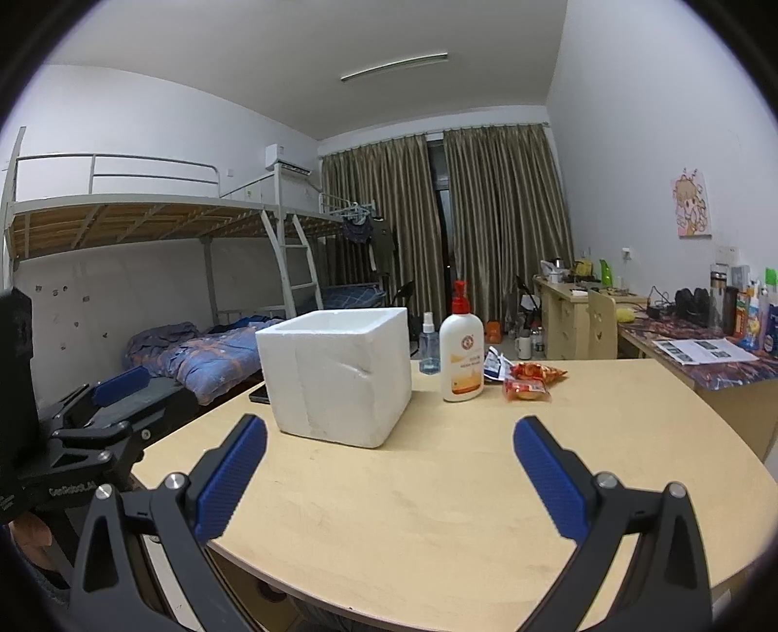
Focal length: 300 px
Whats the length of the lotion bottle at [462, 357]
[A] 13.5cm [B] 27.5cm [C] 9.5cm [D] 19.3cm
D
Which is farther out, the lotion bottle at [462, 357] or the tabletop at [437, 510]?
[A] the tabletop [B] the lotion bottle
B
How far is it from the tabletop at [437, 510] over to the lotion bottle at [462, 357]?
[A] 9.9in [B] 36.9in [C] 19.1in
A
